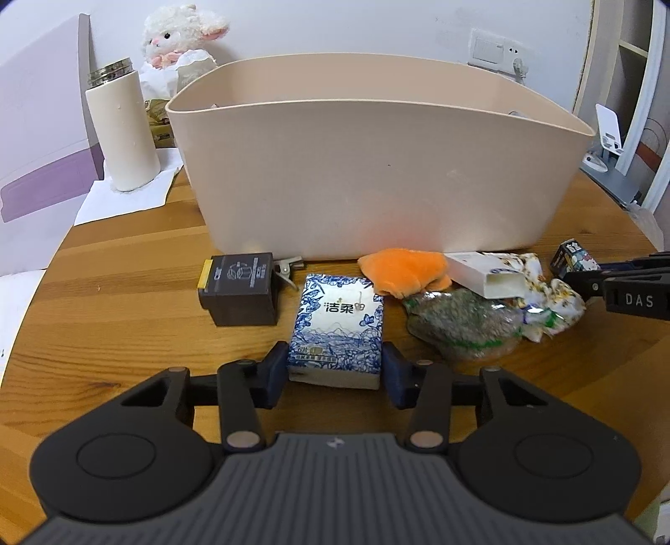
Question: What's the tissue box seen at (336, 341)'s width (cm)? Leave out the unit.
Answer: 4.2

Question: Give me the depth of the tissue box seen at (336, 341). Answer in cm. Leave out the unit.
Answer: 14.5

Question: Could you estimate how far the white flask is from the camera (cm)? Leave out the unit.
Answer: 22.3

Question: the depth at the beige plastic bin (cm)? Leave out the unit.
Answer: 14.8

